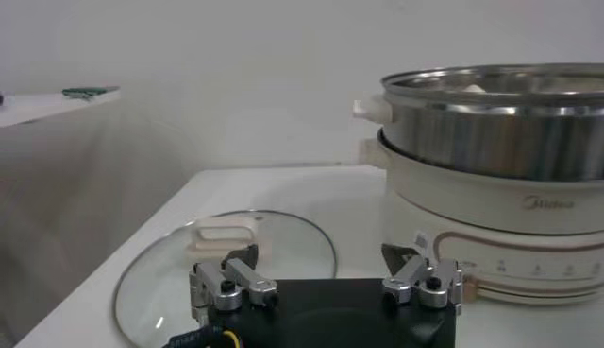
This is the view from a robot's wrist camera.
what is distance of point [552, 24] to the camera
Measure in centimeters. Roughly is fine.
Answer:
59 cm.
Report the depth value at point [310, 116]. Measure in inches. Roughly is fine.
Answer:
28 in.
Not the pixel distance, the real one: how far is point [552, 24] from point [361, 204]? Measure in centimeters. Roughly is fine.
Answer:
51 cm.
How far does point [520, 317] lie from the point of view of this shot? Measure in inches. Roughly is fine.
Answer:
12 in.
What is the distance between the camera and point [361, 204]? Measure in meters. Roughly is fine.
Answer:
0.55 m.
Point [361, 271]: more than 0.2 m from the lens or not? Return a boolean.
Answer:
True
